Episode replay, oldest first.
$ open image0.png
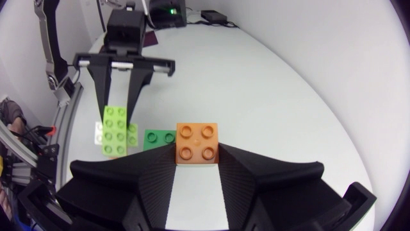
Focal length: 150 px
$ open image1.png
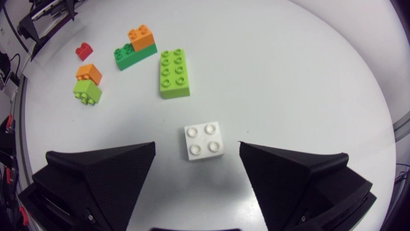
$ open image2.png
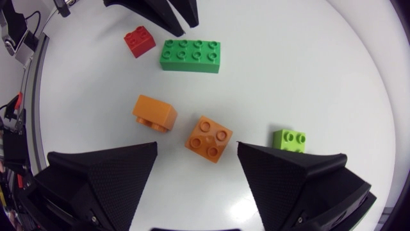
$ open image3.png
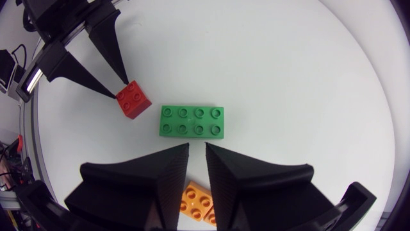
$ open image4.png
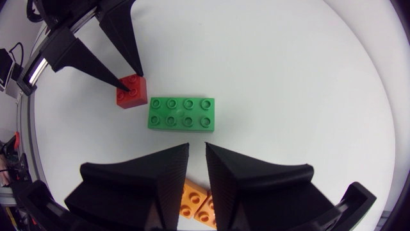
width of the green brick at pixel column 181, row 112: 3.1 centimeters.
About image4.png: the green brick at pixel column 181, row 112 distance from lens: 13.5 centimeters.
